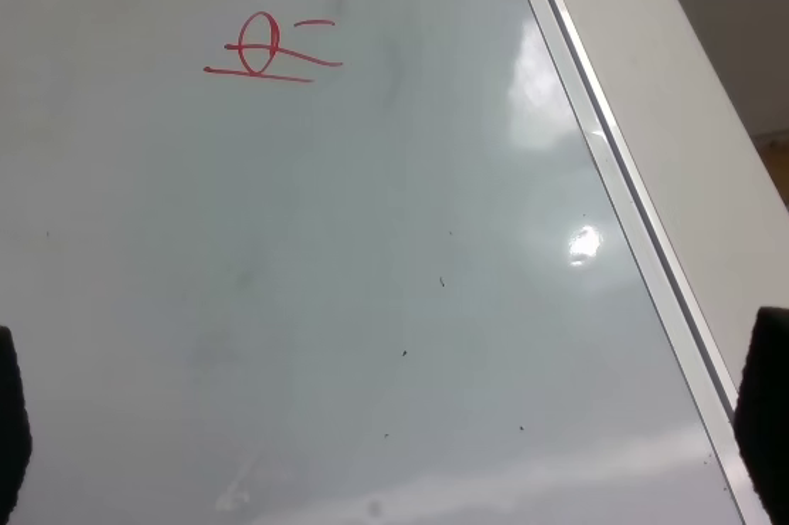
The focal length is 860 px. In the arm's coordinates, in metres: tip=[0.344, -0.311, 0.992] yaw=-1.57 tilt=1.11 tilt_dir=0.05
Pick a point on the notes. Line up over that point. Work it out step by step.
Notes: at (268, 51)
Going straight down, the gripper lands: below the image
Offset right in the image: about -0.066 m
Offset up in the image: about 0.319 m
Image right, in the arm's axes = (cos(yaw), sin(yaw)) = (cos(-1.57), sin(-1.57)) = (0.001, -1.000)
Image up, in the arm's axes = (-sin(yaw), cos(yaw)) = (1.000, 0.001)
Move = offset right * image right + offset up * image up = -0.066 * (0.001, -1.000) + 0.319 * (1.000, 0.001) = (0.319, 0.066) m
Target = tip + move = (0.344, -0.311) + (0.319, 0.066) = (0.663, -0.245) m
Distance to move = sqrt(0.319^2 + 0.066^2) = 0.326 m
Lined up to begin with (within 0.02 m)? 0.326 >= 0.02, so no
